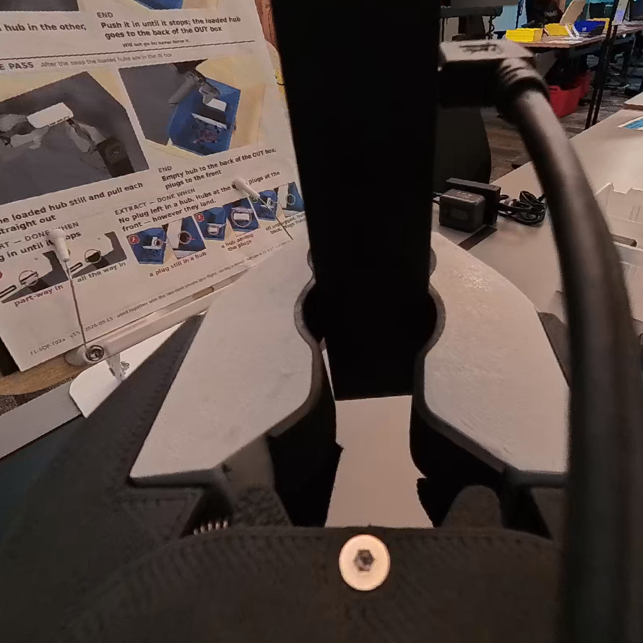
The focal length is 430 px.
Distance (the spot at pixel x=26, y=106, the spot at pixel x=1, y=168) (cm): 4.7
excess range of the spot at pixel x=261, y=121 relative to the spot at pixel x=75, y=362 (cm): 5.7
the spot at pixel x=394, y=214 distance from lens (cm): 7.5
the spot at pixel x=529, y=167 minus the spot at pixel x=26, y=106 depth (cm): 71.6
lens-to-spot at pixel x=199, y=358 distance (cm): 8.8
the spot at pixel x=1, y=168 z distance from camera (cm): 31.1
